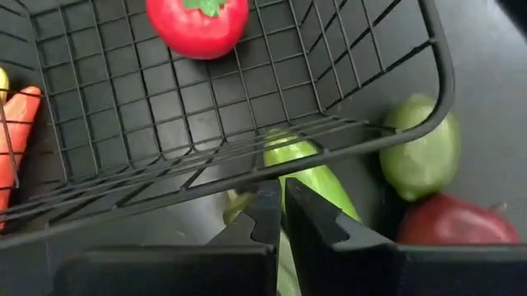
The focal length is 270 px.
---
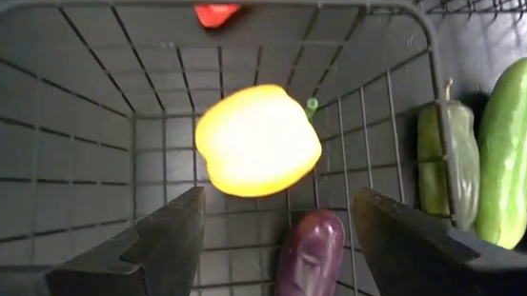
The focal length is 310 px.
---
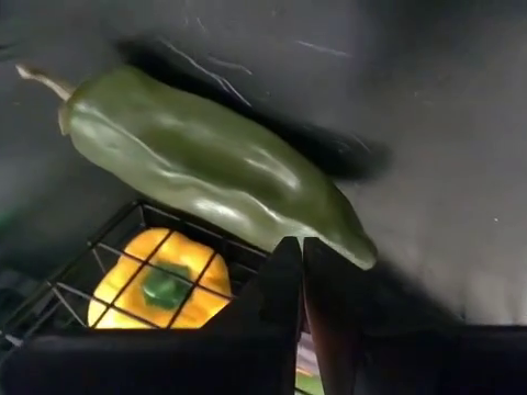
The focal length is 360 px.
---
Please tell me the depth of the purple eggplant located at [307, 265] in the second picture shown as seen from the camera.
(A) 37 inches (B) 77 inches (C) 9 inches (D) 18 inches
C
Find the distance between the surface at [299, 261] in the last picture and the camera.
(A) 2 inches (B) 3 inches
B
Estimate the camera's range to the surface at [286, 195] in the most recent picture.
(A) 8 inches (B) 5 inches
B
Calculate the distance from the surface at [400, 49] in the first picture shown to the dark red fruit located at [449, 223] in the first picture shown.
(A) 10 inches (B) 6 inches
B
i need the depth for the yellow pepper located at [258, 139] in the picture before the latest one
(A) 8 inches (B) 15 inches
A
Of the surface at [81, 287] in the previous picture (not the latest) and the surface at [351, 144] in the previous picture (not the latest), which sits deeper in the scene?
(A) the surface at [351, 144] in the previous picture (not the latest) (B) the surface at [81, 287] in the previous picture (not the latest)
A
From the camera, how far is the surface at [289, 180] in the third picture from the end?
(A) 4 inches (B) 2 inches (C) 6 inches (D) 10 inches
A
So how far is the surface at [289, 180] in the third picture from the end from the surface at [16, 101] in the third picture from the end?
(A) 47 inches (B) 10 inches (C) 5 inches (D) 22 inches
B
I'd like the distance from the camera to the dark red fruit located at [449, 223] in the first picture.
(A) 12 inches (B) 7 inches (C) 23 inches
B
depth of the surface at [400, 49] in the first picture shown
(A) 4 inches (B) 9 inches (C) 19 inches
B
